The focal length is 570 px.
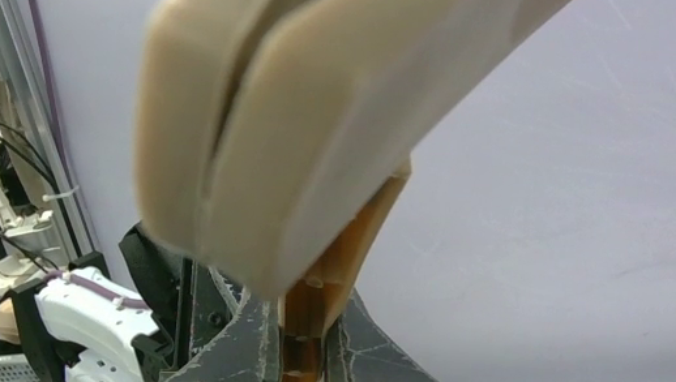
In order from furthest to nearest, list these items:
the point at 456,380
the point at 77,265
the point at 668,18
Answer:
the point at 456,380
the point at 668,18
the point at 77,265

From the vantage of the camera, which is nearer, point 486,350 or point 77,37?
point 77,37

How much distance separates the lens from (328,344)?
0.304 feet

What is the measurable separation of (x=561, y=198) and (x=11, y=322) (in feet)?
2.75

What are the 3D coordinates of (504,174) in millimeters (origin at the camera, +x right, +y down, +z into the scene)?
(200, -20, 694)

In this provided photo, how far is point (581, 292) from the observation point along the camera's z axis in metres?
0.74

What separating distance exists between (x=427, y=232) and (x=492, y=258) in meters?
0.09

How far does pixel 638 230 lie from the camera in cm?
70.5

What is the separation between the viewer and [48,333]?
53.4 centimetres

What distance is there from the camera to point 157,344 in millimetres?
399

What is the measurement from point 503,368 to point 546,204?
250mm

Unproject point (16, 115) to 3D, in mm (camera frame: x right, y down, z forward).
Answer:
(-412, -97, 706)

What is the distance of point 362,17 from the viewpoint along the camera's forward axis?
6.7 cm

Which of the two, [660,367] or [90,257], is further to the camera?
[660,367]

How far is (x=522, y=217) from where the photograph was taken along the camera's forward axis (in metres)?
0.71

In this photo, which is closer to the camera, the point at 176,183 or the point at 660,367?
the point at 176,183

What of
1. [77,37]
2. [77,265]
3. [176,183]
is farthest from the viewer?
[77,37]

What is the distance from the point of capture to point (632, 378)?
2.556 feet

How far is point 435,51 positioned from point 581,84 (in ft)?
2.10

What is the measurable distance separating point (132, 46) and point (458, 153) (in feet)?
1.35

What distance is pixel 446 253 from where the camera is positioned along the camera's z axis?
28.95 inches

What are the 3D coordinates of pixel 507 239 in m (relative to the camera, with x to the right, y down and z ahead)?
(0.213, 0.062, 0.722)

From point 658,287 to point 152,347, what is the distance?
2.088ft
